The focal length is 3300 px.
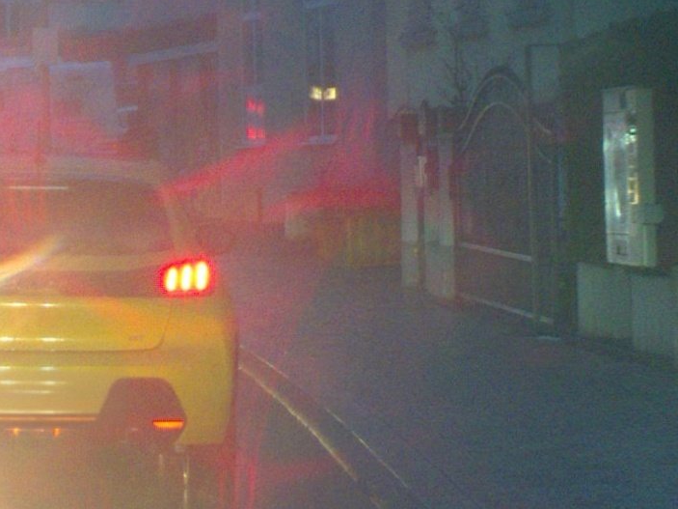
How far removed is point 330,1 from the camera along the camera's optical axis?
1849 inches

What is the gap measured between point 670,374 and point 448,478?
497 centimetres

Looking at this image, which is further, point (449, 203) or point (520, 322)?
point (449, 203)

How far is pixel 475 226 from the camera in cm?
2747

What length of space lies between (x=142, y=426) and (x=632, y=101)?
9.52 metres

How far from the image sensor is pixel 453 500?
13748 mm

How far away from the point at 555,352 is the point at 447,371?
48.9 inches

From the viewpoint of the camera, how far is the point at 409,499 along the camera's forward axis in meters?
13.6

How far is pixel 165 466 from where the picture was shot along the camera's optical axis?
13.1 meters

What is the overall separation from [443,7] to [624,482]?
2203cm

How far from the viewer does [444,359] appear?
21.1 metres

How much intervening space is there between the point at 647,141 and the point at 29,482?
6.95m

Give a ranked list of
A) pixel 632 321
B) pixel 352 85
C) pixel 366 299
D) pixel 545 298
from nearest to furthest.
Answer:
pixel 632 321, pixel 545 298, pixel 366 299, pixel 352 85

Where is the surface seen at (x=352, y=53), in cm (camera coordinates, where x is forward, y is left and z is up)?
(4608, -19, 277)

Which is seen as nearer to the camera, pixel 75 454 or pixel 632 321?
pixel 75 454

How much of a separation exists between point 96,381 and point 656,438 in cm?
396

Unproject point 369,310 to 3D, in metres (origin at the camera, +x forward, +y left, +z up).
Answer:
(26.86, -0.25, -0.45)

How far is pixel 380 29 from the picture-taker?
4464 cm

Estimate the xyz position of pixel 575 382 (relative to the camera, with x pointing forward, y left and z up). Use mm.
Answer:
(19099, -1350, -729)

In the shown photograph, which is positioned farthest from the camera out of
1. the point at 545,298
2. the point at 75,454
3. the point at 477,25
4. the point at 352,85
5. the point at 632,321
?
the point at 352,85

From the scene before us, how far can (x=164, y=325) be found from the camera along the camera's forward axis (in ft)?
43.0

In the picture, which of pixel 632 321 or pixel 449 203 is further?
pixel 449 203

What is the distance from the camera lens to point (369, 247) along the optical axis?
33517mm
